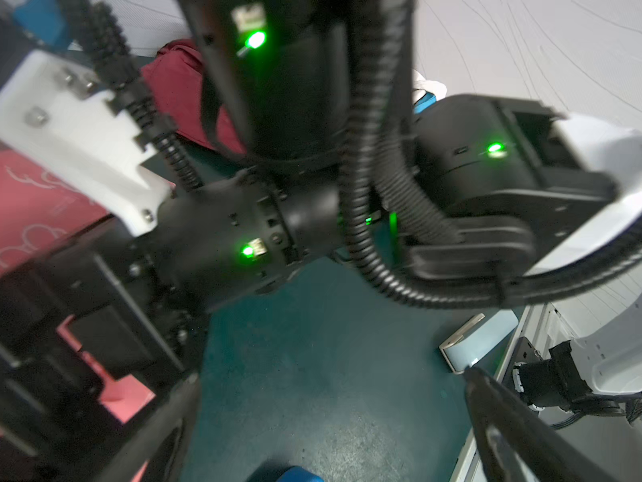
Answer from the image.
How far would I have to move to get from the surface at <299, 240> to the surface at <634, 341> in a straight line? 43.9 cm
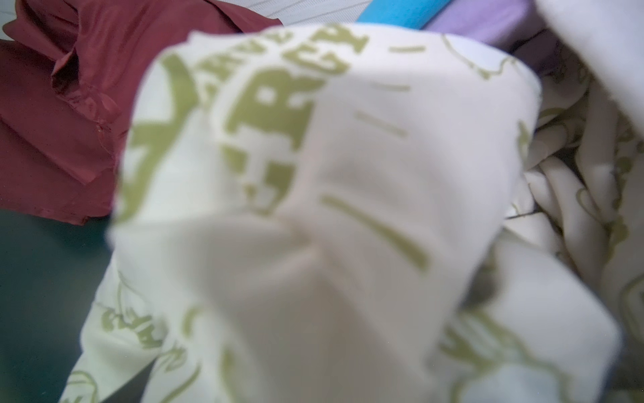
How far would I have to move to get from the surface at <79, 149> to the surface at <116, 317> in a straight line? 17.9 cm
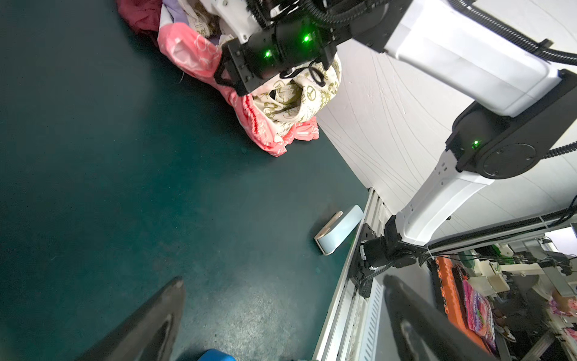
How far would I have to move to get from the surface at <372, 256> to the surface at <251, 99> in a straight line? 44.0 cm
